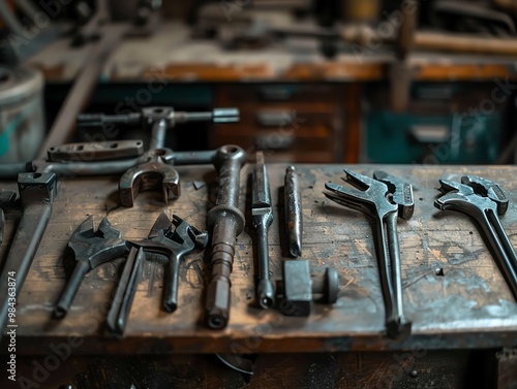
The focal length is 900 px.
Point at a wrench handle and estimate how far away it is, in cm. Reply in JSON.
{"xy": [395, 264], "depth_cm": 104.8}
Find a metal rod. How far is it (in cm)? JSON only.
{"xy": [83, 88], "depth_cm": 170.3}
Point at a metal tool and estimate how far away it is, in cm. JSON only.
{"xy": [224, 232], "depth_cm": 107.4}
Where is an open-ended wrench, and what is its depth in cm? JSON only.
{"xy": [385, 219], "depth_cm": 111.9}
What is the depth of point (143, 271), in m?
1.056
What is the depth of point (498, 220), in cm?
111.7
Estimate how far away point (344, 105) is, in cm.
187.5
